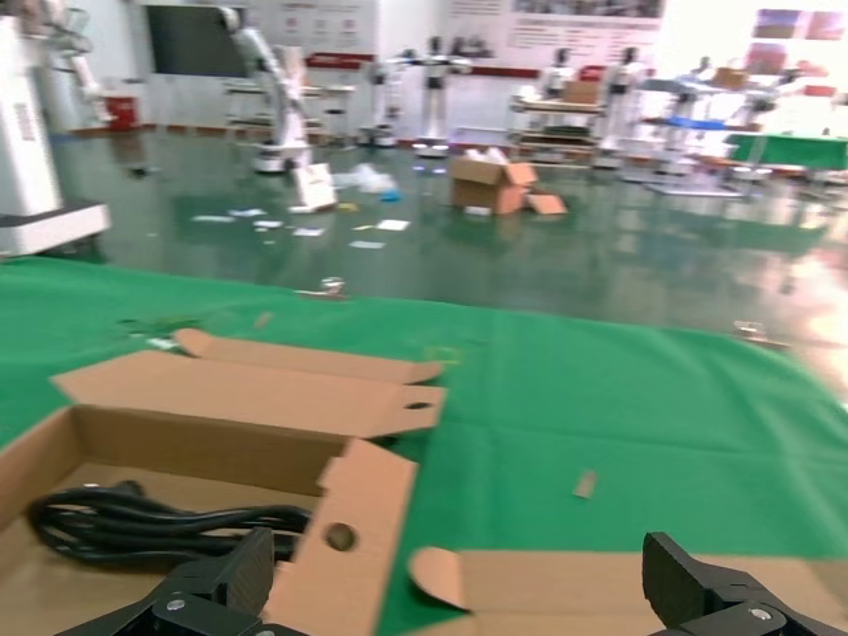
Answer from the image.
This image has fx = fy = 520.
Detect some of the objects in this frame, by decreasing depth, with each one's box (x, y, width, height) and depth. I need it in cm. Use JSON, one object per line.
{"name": "black display screen", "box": [146, 5, 102, 73], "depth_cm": 536.3}
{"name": "open cardboard box", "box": [449, 156, 89, 59], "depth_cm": 398.9}
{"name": "white paper sheet", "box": [376, 220, 33, 12], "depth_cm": 370.8}
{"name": "open cardboard box", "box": [0, 331, 445, 305], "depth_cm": 39.0}
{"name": "open cardboard box", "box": [409, 547, 439, 89], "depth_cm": 32.7}
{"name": "black power cable", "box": [28, 481, 282, 86], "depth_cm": 32.6}

